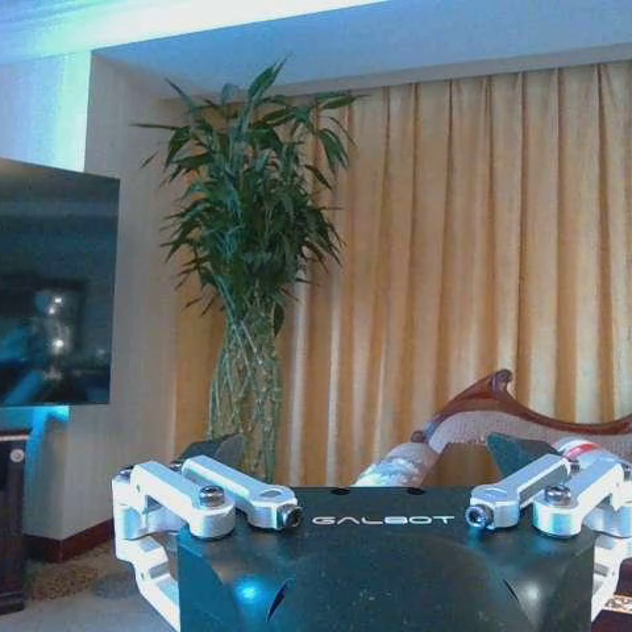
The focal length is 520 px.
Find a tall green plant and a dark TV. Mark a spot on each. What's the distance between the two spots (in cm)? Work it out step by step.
Tall green plant: at (249, 229), depth ≈ 204.2 cm
Dark TV: at (15, 257), depth ≈ 195.4 cm
Offset across the image ≈ 88.9 cm
Depth offset = 204.2 − 195.4 = 8.8 cm
Straight-line distance = √(offset across the image² + depth offset²) = √(88.9² + 8.8²) = 89.3 cm
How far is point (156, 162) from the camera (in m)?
2.749
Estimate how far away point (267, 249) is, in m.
2.068
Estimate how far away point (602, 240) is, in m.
2.389
